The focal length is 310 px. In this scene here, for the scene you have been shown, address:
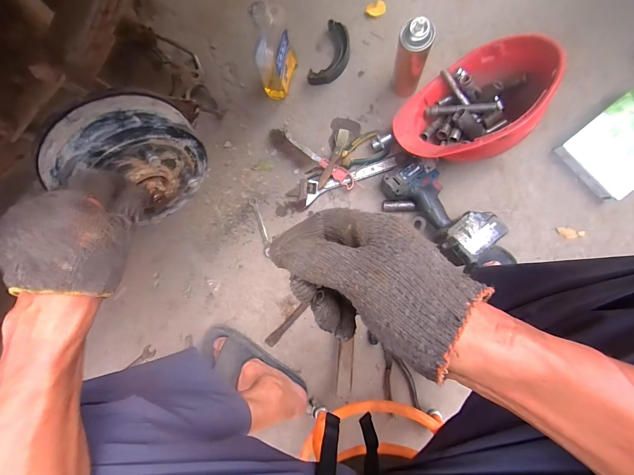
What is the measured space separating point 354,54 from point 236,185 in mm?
415

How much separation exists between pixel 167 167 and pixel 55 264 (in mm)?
160

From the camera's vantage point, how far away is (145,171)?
34.2 cm

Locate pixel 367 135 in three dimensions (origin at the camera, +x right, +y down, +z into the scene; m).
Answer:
(0.113, -0.228, 0.683)

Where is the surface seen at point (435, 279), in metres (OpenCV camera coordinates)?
(0.065, 0.023, 0.168)

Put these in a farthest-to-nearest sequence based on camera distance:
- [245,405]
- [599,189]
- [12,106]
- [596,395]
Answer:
[599,189], [245,405], [12,106], [596,395]

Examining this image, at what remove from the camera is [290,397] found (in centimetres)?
62.9

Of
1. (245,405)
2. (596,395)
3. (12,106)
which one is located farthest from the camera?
(245,405)

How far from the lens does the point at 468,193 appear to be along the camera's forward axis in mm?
679

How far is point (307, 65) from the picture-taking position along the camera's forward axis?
726mm

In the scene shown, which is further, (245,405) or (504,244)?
(504,244)

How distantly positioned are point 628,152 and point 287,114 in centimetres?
69.4

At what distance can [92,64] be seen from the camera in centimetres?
31.9

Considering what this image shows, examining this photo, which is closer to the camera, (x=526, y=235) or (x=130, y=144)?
(x=130, y=144)

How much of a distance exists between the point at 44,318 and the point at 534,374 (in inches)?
13.94

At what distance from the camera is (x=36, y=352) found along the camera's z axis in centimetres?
25.0

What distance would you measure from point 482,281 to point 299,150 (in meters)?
0.459

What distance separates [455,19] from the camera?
670mm

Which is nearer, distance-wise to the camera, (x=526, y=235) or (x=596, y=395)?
(x=596, y=395)

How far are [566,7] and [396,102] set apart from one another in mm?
360

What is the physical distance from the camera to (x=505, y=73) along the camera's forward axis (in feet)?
1.923

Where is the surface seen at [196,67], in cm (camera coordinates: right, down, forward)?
(-30.0, -42.1, 75.8)

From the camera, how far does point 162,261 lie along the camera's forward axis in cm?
74.8
